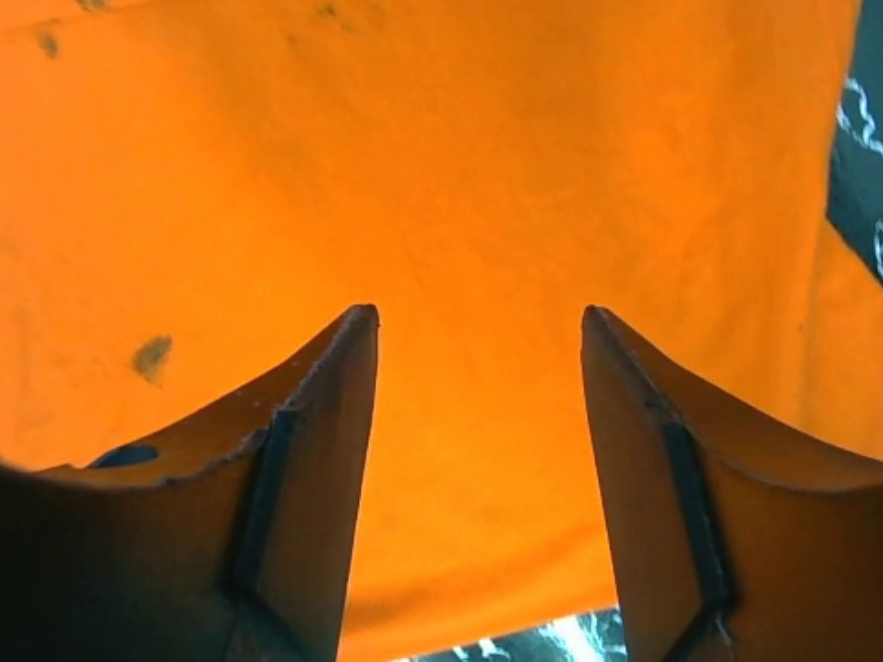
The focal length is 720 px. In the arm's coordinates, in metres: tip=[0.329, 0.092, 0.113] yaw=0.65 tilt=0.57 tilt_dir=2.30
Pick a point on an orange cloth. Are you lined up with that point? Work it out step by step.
Orange cloth: at (480, 61)
Spot straight below the gripper: (496, 201)
Gap right in the picture ≈ -0.006 m
Gap up in the picture ≈ 0.047 m
Picture right, in the arm's axes = (cos(yaw), sin(yaw)) = (cos(0.65), sin(0.65)) = (0.796, 0.605)
Picture up, in the arm's axes = (-sin(yaw), cos(yaw)) = (-0.605, 0.796)
Move = gap right × picture right + gap up × picture up = -0.006 × (0.796, 0.605) + 0.047 × (-0.605, 0.796) = (-0.033, 0.034) m
Target = tip + move = (0.329, 0.092) + (-0.033, 0.034) = (0.296, 0.126) m
Distance to move = √((-0.033)² + 0.034²) = 0.047 m
Lined up (within 0.02 m)? 0.047 ≥ 0.02, so no
